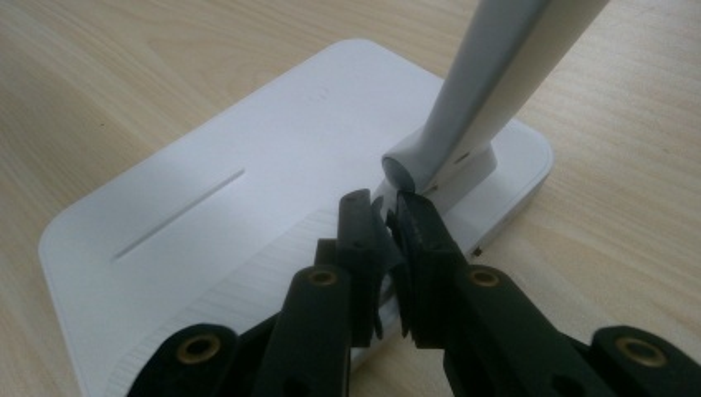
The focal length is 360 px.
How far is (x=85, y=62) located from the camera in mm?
224

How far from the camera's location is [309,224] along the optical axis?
0.414ft

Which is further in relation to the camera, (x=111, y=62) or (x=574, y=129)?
(x=111, y=62)

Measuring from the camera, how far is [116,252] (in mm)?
133

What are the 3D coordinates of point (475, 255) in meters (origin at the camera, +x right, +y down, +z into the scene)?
(0.045, 0.021, 0.130)

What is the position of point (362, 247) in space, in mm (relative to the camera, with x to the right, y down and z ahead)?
(3, 10, 75)

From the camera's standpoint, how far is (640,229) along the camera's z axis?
131 mm

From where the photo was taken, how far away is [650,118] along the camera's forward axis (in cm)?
15.8

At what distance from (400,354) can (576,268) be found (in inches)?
2.72

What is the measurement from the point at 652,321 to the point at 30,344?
215 millimetres

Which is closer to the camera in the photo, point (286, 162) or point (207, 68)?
point (286, 162)

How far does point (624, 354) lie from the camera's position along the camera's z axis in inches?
2.10

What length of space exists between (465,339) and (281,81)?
0.490ft

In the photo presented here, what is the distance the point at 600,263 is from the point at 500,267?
3.5 centimetres

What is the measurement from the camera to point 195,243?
131 mm

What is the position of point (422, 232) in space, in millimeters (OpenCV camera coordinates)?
(16, 7, 79)

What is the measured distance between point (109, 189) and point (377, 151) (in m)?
0.11

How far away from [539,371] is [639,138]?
0.500 ft

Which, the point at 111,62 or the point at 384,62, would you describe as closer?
the point at 384,62

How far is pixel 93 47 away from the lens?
0.760 ft

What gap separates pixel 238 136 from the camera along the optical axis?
0.16m

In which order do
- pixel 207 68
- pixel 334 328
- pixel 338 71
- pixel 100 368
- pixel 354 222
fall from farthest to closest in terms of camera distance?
pixel 207 68, pixel 338 71, pixel 100 368, pixel 354 222, pixel 334 328

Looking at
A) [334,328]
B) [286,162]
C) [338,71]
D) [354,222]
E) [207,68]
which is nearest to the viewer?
[334,328]
